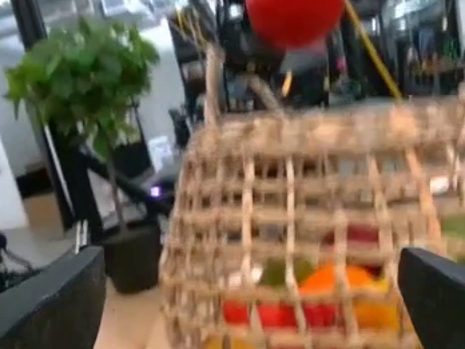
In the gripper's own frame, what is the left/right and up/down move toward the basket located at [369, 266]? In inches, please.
2.8 to the right / 2.6 down

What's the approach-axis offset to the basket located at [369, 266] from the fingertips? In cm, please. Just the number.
10.8

